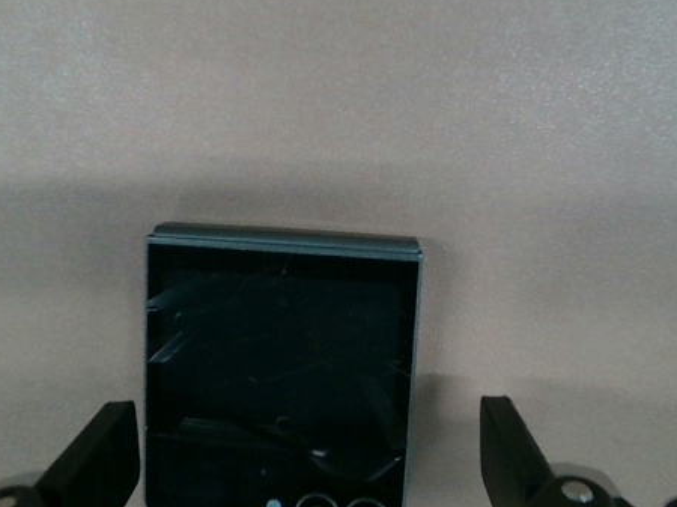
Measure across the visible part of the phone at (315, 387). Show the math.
Real size ≈ 6.8 cm
Endpoints: (147, 377), (411, 393)
Apparent size = √((411 − 147)² + (393 − 377)²) = 264 px
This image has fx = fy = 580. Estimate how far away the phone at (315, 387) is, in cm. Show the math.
Distance = focal length × real size / apparent size = 580 × 6.8 / 264 = 14.9 cm
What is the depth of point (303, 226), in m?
0.161
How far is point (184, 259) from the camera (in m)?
0.145
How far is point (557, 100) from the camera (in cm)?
15.4
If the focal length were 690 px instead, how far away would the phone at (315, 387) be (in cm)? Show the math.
Distance = focal length × real size / apparent size = 690 × 6.8 / 264 = 17.8 cm
